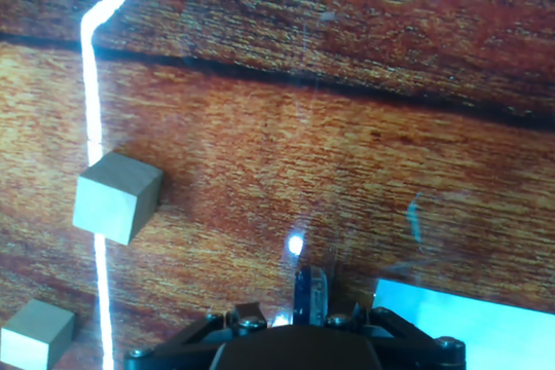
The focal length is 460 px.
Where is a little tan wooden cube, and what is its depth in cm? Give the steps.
Position in the image: (118, 188)
Edge pixels: (78, 183), (154, 211)
Span in pixels = sqrt((154 - 78)^2 + (211 - 183)^2) = 81 px
Physical span: about 4.2 cm
Depth = focal length * physical span / span in pixels = 460 * 4.2 / 81 = 23.9 cm
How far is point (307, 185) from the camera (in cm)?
24.1
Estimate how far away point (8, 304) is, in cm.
30.8
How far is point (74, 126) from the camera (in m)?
0.245
